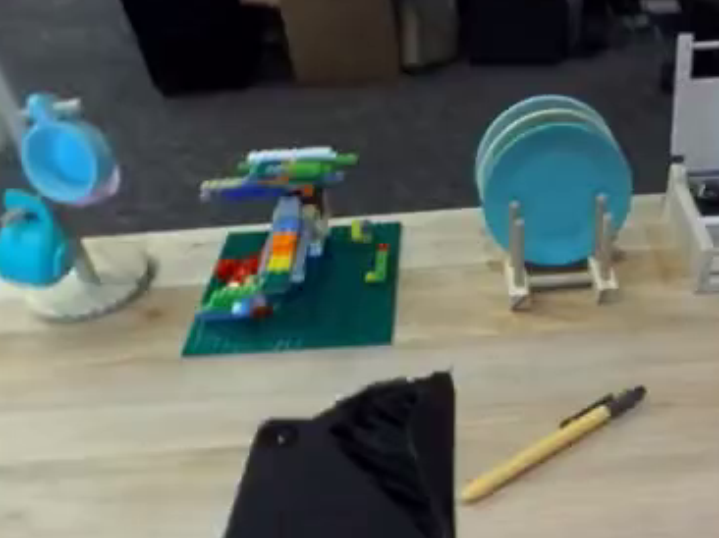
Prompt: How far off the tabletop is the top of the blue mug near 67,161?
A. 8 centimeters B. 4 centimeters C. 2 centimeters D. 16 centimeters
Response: D. 16 centimeters

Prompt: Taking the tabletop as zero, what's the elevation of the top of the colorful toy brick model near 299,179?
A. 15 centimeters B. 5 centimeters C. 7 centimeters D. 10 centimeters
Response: D. 10 centimeters

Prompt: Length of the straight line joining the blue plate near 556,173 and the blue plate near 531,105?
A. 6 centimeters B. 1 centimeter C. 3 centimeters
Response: A. 6 centimeters

